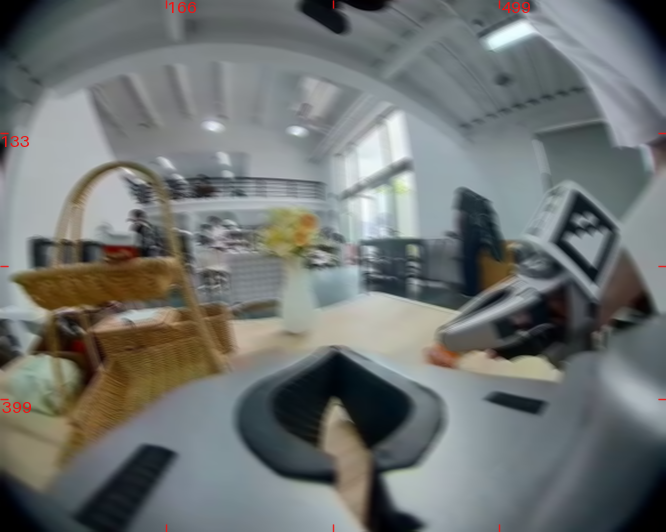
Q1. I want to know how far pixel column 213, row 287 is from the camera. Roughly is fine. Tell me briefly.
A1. The depth is 9 ft.

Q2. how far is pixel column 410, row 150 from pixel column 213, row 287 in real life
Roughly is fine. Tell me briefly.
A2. They're about 16 ft apart.

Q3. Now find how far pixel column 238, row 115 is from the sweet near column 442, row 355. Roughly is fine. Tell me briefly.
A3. Best guess: 23 ft.

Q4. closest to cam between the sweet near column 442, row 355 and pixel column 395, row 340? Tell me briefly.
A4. The sweet near column 442, row 355 is closer to the camera.

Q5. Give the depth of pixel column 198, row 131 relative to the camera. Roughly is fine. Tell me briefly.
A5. Depth: 12 ft.

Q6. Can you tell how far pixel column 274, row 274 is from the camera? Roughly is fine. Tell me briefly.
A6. About 6 ft.

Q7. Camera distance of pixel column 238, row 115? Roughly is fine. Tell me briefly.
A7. I'd estimate 13 ft.

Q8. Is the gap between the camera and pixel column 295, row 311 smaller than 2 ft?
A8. yes

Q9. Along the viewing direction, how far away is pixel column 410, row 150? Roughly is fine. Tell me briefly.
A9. Its depth is about 10 ft.

